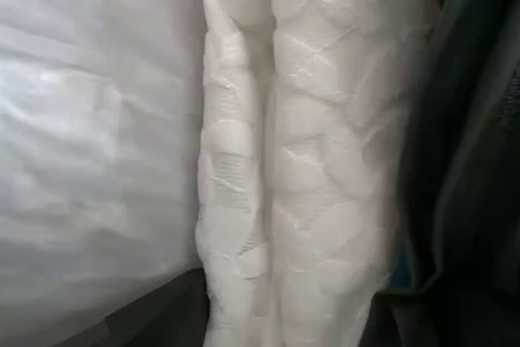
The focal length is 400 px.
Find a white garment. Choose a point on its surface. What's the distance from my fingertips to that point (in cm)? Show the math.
Where the fingertips would meet: at (318, 289), depth ≈ 11.0 cm
White garment: at (304, 131), depth ≈ 9.5 cm
Forward = object depth - fingertip depth = 9.5 - 11.0 = -1.5 cm
Right of the fingertips ≈ -0.5 cm
Down from the fingertips ≈ -4.0 cm
Total distance = sqrt(forward^2 + right^2 + down^2) = sqrt((-1.5)^2 + (-0.5)^2 + (-4.0)^2) = 4.3 cm
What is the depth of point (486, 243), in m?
0.086
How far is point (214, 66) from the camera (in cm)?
9.8
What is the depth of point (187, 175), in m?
0.107
